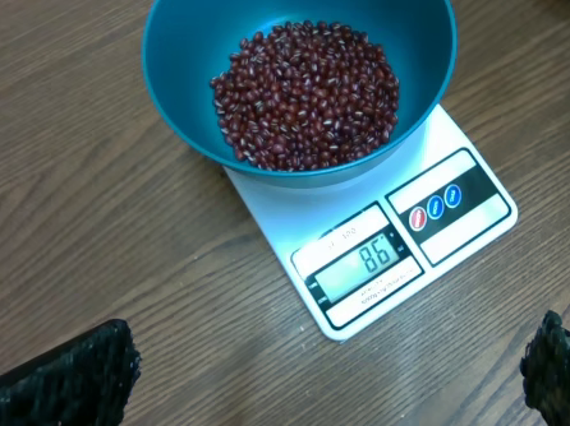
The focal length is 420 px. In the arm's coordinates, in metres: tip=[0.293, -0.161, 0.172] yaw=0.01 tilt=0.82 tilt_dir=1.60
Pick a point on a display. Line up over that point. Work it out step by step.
Display: pixel (367, 260)
Spot straight below the gripper: (342, 350)
Gap right in the image ≈ 0.016 m
Gap up in the image ≈ 0.054 m
Image right, in the arm's axes = (cos(yaw), sin(yaw)) = (cos(0.01), sin(0.01)) = (1.000, 0.010)
Image up, in the arm's axes = (-sin(yaw), cos(yaw)) = (-0.010, 1.000)
Move = gap right × image right + gap up × image up = 0.016 × (1.000, 0.010) + 0.054 × (-0.010, 1.000) = (0.015, 0.054) m
Goal = tip + move = (0.293, -0.161) + (0.015, 0.054) = (0.308, -0.107) m
Distance to move = √(0.015² + 0.054²) = 0.056 m
Already lined up (within 0.02 m)? 0.056 ≥ 0.02, so no
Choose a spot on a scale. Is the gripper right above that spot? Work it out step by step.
Scale: pixel (369, 235)
Spot straight below the gripper: (342, 350)
Gap right in the image ≈ 0.017 m
Gap up in the image ≈ 0.070 m
Image right, in the arm's axes = (cos(yaw), sin(yaw)) = (cos(0.01), sin(0.01)) = (1.000, 0.010)
Image up, in the arm's axes = (-sin(yaw), cos(yaw)) = (-0.010, 1.000)
Move = gap right × image right + gap up × image up = 0.017 × (1.000, 0.010) + 0.070 × (-0.010, 1.000) = (0.016, 0.070) m
Goal = tip + move = (0.293, -0.161) + (0.016, 0.070) = (0.309, -0.091) m
Distance to move = √(0.016² + 0.070²) = 0.072 m
Lined up (within 0.02 m)? 0.072 ≥ 0.02, so no
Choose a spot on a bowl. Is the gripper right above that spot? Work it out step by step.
Bowl: pixel (219, 4)
Spot straight below the gripper: (342, 350)
Gap right in the image ≈ -0.080 m
Gap up in the image ≈ 0.205 m
Image right, in the arm's axes = (cos(yaw), sin(yaw)) = (cos(0.01), sin(0.01)) = (1.000, 0.010)
Image up, in the arm's axes = (-sin(yaw), cos(yaw)) = (-0.010, 1.000)
Move = gap right × image right + gap up × image up = -0.080 × (1.000, 0.010) + 0.205 × (-0.010, 1.000) = (-0.082, 0.204) m
Goal = tip + move = (0.293, -0.161) + (-0.082, 0.204) = (0.211, 0.043) m
Distance to move = √((-0.082)² + 0.204²) = 0.220 m
Lined up (within 0.02 m)? 0.220 ≥ 0.02, so no
